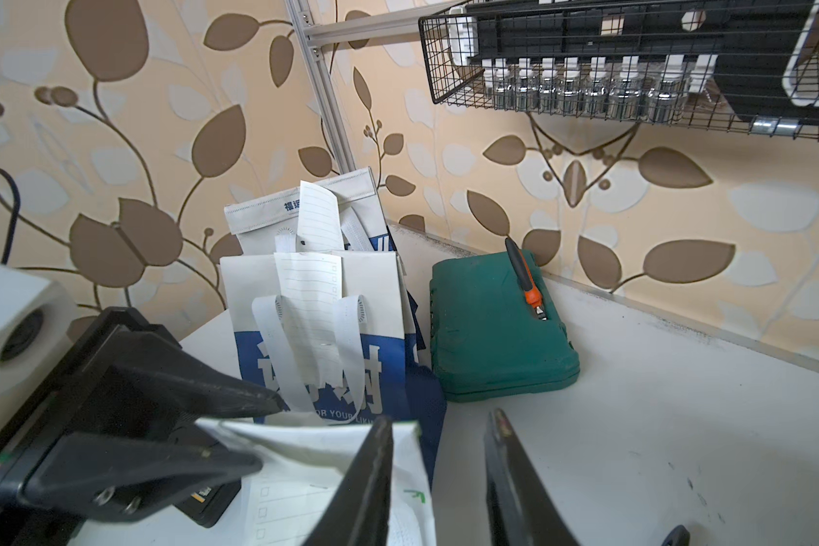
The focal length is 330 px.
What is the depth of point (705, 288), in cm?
48.4
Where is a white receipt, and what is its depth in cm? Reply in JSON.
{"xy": [318, 214], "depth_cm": 42.3}
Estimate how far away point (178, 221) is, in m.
0.65
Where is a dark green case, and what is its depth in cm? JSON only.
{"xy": [500, 352], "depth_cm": 44.3}
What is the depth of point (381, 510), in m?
0.08
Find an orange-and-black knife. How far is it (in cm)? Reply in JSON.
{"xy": [526, 283], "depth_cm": 50.0}
